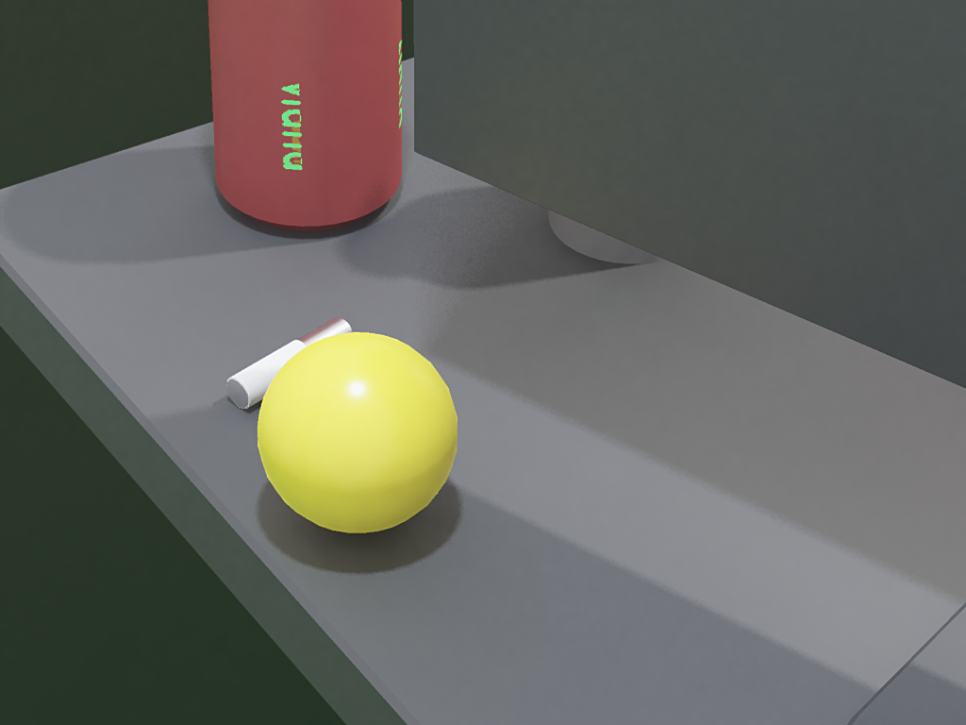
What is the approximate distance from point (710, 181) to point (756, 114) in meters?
0.029

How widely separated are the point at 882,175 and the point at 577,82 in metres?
0.097

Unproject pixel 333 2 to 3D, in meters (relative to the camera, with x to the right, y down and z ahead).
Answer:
(-0.046, -0.110, 1.022)

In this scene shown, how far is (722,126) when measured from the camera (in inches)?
34.95

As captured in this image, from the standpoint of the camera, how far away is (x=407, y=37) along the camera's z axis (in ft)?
4.988

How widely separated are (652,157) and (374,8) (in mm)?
157

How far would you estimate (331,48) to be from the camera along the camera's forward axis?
1.032m

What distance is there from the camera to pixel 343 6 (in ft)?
3.361

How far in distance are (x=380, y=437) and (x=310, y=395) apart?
23mm

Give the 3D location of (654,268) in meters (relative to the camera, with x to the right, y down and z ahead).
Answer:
(0.054, -0.030, 1.063)

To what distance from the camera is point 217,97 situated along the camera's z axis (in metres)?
1.062

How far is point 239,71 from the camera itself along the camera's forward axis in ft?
3.423

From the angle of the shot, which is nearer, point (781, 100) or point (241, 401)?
point (781, 100)

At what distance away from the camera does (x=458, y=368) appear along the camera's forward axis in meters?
1.020

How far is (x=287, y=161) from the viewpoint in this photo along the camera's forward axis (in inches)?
41.54

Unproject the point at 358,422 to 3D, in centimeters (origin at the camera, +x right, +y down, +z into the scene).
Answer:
(-3.4, 1.6, 91.9)

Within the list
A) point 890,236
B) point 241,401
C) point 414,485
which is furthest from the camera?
point 241,401

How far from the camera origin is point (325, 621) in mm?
926

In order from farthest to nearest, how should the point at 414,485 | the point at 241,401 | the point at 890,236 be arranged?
the point at 241,401, the point at 414,485, the point at 890,236

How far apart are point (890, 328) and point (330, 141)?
23.5cm

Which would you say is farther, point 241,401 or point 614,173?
point 241,401

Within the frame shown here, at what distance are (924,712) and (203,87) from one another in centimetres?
66.9
